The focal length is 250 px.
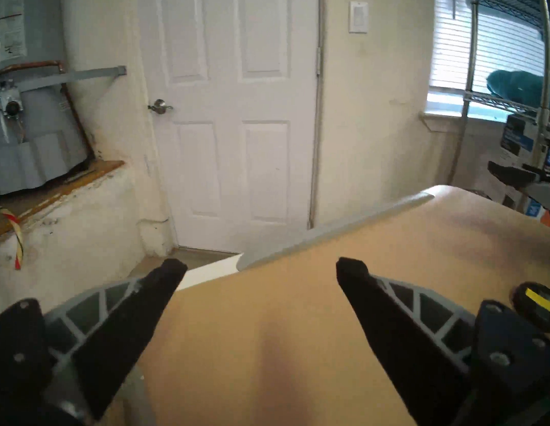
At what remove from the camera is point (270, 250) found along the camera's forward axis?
302 millimetres

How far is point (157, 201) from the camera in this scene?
1347 millimetres

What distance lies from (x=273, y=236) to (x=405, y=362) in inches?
51.27

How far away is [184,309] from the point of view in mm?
222

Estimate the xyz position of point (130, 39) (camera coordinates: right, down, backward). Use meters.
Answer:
(-0.652, -0.793, -0.960)

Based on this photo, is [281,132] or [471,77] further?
[281,132]

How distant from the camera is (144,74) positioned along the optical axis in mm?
1053

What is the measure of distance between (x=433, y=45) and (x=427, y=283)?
96.1cm

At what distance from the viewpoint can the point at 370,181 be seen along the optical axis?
1.083m

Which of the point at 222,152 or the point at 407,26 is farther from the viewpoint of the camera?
the point at 222,152

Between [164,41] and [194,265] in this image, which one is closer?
[164,41]

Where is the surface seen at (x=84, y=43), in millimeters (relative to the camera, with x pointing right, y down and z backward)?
(-926, -832, -966)

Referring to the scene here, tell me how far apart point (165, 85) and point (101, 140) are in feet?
1.654

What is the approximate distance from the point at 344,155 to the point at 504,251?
0.802 metres

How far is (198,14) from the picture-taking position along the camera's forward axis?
2.959ft

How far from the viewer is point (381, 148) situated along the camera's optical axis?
3.297ft

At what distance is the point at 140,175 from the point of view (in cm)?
128.5
